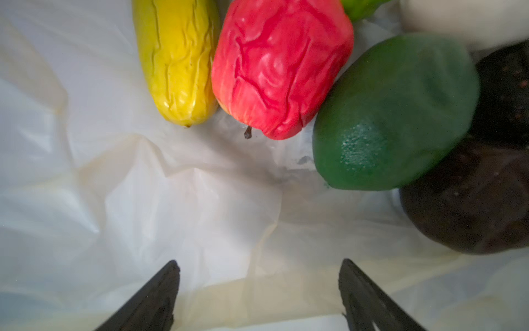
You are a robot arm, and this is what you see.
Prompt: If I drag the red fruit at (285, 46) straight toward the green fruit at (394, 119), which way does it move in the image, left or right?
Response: Right.

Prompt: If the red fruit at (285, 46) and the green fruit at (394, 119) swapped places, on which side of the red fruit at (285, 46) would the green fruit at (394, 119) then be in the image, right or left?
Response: Left.

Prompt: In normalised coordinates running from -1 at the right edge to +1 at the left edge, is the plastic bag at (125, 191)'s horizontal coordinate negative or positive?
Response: Positive.

